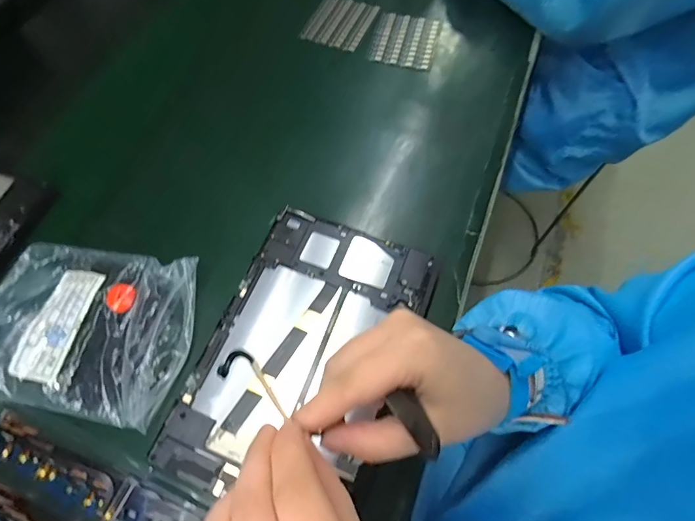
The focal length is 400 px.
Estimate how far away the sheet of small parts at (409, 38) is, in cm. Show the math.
Edge pixels: (373, 33), (436, 46)
True size ~ 8.3 cm
Apparent size = sqrt((436 - 373)**2 + (46 - 33)**2) = 64 px
Distance from the camera = focal length * true size / apparent size = 400 * 8.3 / 64 = 51.9 cm
